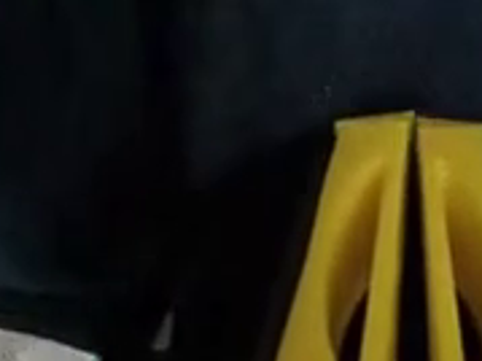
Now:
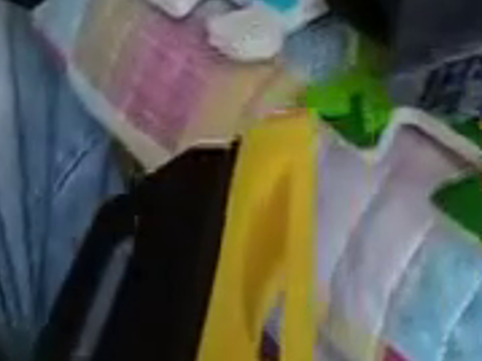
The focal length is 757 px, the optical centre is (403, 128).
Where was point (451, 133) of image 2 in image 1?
out of view
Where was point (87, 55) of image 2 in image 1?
out of view
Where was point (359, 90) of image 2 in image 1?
out of view
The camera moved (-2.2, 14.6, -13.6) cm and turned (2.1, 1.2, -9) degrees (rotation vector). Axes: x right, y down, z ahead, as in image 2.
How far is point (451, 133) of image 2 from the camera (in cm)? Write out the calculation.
Same point in image 1: out of view, so can't triangulate
Depth ≈ 25.7 cm
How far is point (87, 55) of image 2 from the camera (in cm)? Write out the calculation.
Same point in image 1: out of view, so can't triangulate
Depth ≈ 42.5 cm
